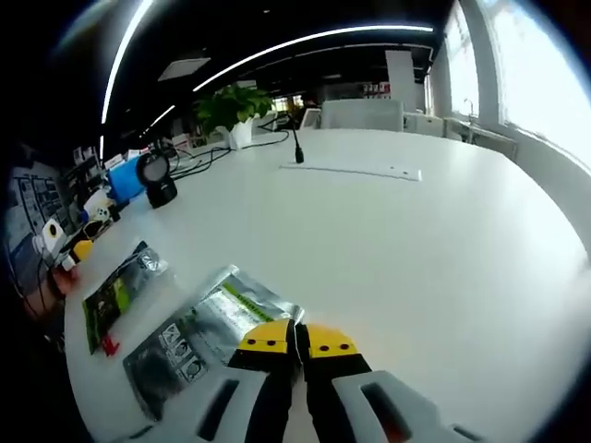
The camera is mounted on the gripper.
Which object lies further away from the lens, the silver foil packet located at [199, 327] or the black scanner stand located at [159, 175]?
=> The black scanner stand sits farther back.
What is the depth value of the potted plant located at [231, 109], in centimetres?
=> The potted plant located at [231, 109] sits about 65.9 centimetres away.
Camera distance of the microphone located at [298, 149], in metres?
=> It's 0.402 metres away.
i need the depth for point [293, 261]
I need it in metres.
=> Point [293, 261] sits about 0.180 metres away.
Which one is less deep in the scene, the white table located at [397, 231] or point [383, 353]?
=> That's point [383, 353].
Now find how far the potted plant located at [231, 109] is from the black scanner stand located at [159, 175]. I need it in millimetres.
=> It comes to 488 millimetres.
